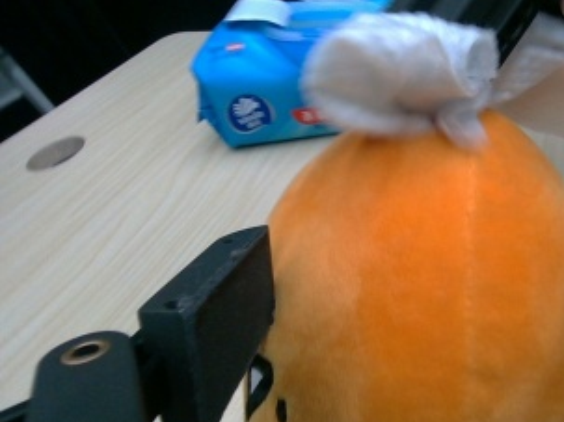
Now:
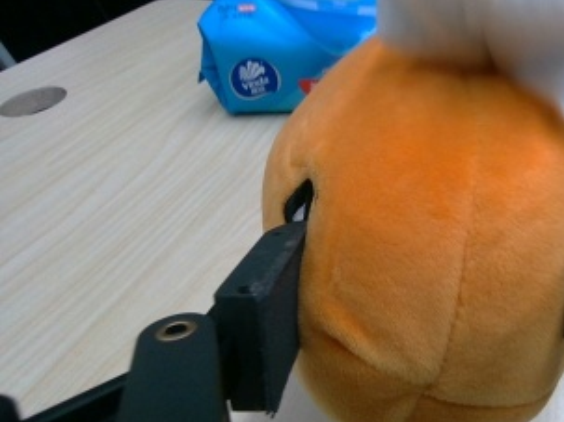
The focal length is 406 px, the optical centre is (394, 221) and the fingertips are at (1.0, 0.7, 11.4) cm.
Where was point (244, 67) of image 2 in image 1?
[238, 104]
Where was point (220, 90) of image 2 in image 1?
[219, 127]
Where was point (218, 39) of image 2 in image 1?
[211, 81]
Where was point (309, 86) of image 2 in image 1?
[302, 115]
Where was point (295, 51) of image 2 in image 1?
[283, 83]
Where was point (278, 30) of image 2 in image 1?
[265, 65]
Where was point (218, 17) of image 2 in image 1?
[209, 59]
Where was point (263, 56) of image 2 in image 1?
[254, 92]
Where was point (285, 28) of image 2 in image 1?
[272, 62]
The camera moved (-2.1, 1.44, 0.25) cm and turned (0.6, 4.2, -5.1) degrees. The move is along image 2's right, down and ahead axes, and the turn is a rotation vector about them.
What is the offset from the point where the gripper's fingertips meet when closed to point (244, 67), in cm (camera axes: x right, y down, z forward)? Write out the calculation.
In image 1: (238, 104)
Lens distortion: small
Without the rotation = (238, 104) rotated by (-0.6, -4.2, 5.1) degrees = (215, 90)
Disparity in x = 215 - 244 = -29 px
Pixels from centre = 215 - 394 = -179 px
Depth = (focal length × move right - pixels from centre × move ahead) / disparity = (406 × (-2.1) - (-179) × 0.25) / (-29) = (-852.6 - (-44.75)) / (-29) = -807.85 / (-29) = 27.9 cm
Right of the camera = (x - centre x) × depth / focal length = (244 - 394) × 27.9 / 406 = -10.3 cm
Down from the camera = (y - centre y) × depth / focal length = (67 - 221) × 27.9 / 406 = -10.6 cm
Offset = (right, down, depth) - fingertips = (-10.3, -10.6, 27.9) - (1.0, 0.7, 11.4) = (-11.3, -11.3, 16.5) cm
Between the fingers? no
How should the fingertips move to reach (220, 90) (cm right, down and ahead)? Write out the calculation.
In image 1: (219, 127)
Lens distortion: small
Without the rotation = (219, 127) rotated by (-0.6, -4.2, 5.1) degrees = (192, 111)
Disparity in x = 192 - 220 = -28 px
Pixels from centre = 192 - 394 = -202 px
Depth = (focal length × move right - pixels from centre × move ahead) / disparity = (406 × (-2.1) - (-202) × 0.25) / (-28) = (-852.6 - (-50.5)) / (-28) = -802.1 / (-28) = 28.6 cm
Right of the camera ≈ -12.4 cm
Down from the camera ≈ -9.4 cm
Offset = (right, down, depth) - fingertips = (-12.4, -9.4, 28.6) - (1.0, 0.7, 11.4) = (-13.4, -10.1, 17.2) cm
Between the fingers? no
